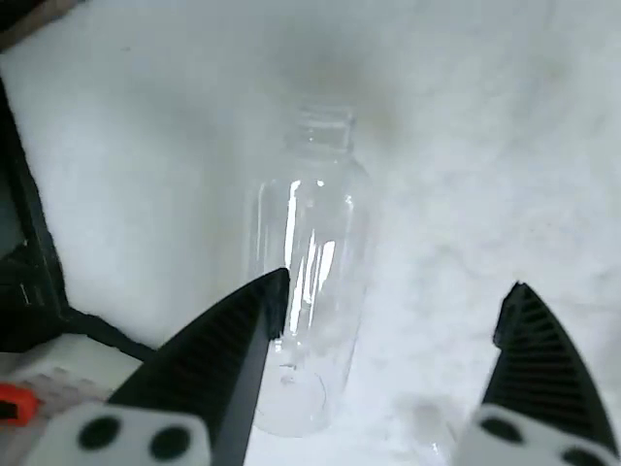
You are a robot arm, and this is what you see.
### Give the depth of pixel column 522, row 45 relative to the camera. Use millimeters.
It's 132 mm away.

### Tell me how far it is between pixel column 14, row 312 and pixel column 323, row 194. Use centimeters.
Straight line: 13.4 cm.

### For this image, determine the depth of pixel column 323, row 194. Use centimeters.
15.6 cm from the camera.

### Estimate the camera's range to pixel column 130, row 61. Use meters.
Maybe 0.136 m.

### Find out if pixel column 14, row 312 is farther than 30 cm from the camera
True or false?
False

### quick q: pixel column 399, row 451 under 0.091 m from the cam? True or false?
False

